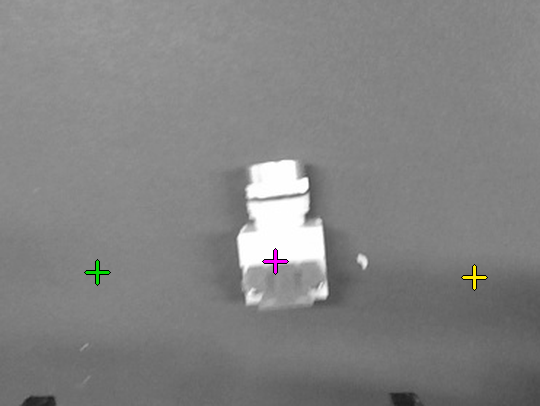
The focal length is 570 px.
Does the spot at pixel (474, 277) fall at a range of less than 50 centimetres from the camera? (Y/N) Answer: Y.
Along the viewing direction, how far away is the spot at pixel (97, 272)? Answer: 27.6 centimetres.
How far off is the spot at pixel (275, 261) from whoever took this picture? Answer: 24.4 centimetres.
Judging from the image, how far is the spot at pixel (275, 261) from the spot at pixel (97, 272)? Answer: 9.4 centimetres.
